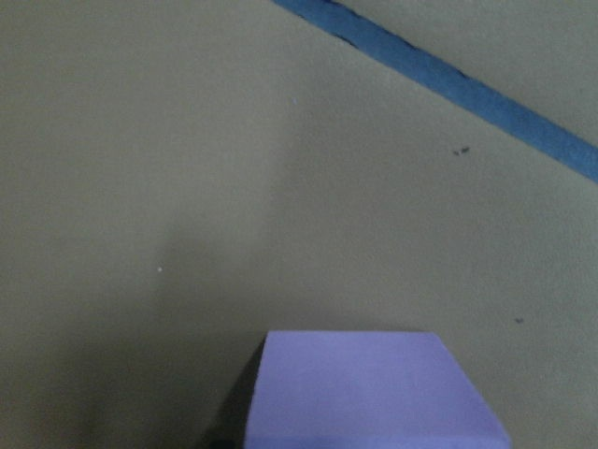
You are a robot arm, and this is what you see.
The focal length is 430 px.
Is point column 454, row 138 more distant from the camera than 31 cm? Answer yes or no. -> no
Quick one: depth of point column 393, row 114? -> Maybe 0.147 m.
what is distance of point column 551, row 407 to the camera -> Close to 0.162 m.
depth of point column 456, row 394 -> I'd estimate 0.116 m.
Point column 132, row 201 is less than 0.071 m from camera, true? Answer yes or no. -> no
